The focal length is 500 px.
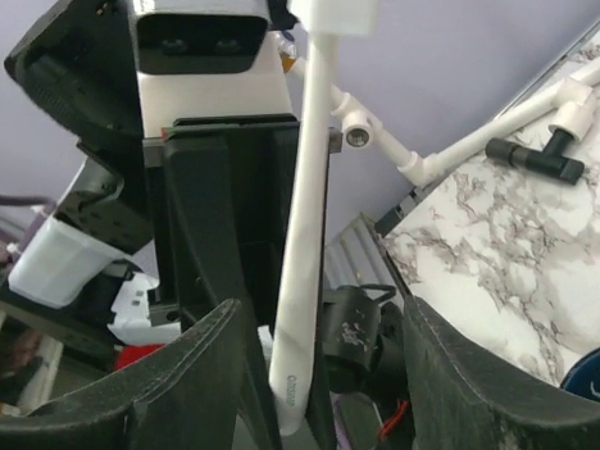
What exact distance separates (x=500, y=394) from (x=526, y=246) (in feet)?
1.563

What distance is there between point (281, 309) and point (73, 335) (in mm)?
418

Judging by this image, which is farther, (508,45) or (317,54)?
(508,45)

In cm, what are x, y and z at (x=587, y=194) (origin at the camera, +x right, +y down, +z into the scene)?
(28.9, -3.1, 48.1)

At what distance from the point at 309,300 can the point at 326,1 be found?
8.9 centimetres

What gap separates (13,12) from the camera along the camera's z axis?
558mm

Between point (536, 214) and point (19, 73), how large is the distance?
470 millimetres

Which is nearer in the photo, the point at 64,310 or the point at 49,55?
the point at 49,55

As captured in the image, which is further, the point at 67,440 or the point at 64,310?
the point at 64,310

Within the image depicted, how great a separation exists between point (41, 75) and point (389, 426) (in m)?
0.431

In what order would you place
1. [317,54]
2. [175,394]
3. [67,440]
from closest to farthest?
[67,440]
[175,394]
[317,54]

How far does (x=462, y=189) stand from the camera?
0.626 m

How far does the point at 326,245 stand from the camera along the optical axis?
79.5 centimetres

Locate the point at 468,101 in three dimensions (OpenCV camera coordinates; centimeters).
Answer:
(23.6, -17.2, 69.0)

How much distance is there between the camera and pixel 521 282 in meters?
0.485

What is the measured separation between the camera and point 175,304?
0.755ft

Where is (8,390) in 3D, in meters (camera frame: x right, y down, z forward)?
(-1.348, 0.768, 2.402)

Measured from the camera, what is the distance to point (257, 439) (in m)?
0.183

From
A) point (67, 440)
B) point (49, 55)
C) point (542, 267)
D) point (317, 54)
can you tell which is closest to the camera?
point (67, 440)

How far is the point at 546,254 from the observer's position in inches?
18.89

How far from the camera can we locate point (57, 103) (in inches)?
9.93

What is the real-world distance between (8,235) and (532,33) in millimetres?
725

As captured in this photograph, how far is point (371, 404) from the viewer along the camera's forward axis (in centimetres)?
54.6
